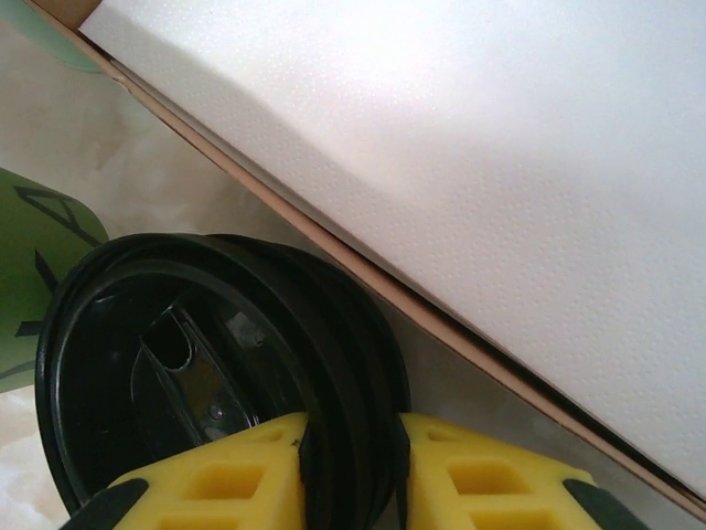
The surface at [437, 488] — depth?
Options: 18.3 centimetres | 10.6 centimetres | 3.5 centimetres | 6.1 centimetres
6.1 centimetres
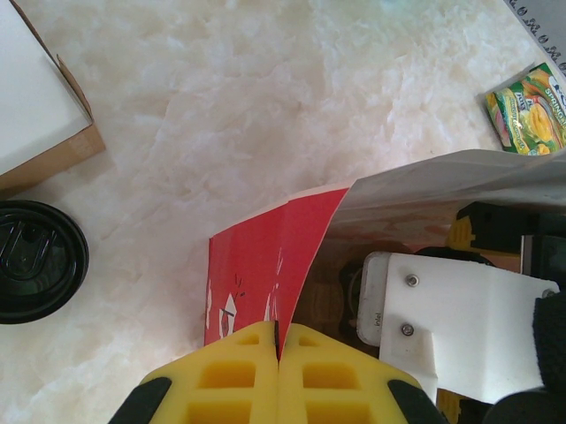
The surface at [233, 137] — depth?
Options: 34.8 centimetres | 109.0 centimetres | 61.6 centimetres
34.8 centimetres
